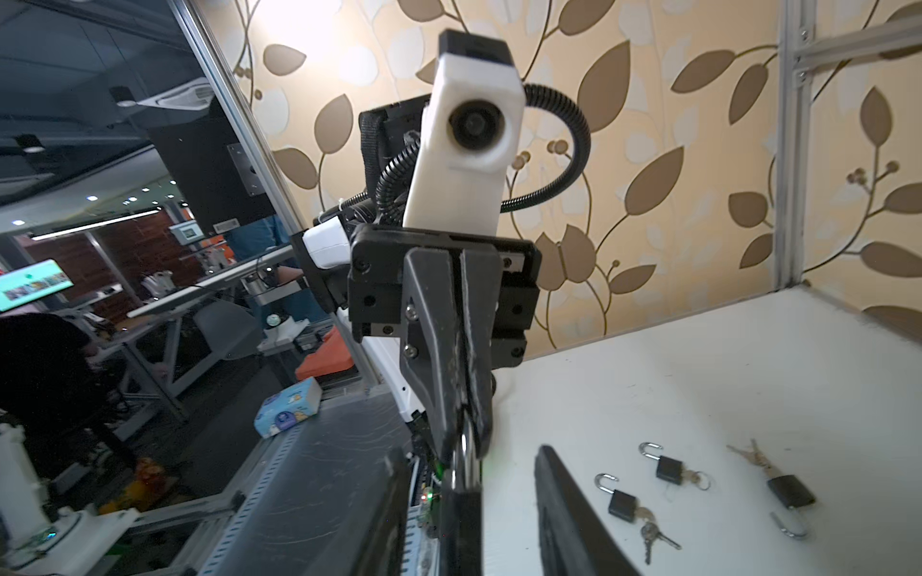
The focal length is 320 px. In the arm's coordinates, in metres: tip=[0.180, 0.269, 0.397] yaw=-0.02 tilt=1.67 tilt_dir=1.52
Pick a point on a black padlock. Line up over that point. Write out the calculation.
Black padlock: at (461, 523)
Spot straight below the gripper: (476, 484)
Error right in the picture ≈ -0.006 m
Error up in the picture ≈ -0.006 m
Picture right, in the arm's axes = (cos(yaw), sin(yaw)) = (cos(-0.02), sin(-0.02)) = (1.000, -0.020)
Picture up, in the arm's axes = (-sin(yaw), cos(yaw)) = (0.020, 1.000)
Move = error right * picture right + error up * picture up = -0.006 * (1.000, -0.020) + (-0.006) * (0.020, 1.000) = (-0.006, -0.006) m
Target = tip + move = (0.180, 0.269) + (-0.006, -0.006) = (0.174, 0.263) m
Distance to move = sqrt((-0.006)^2 + (-0.006)^2) = 0.008 m
Lined up before moving (within 0.02 m)? 0.008 < 0.02, so yes
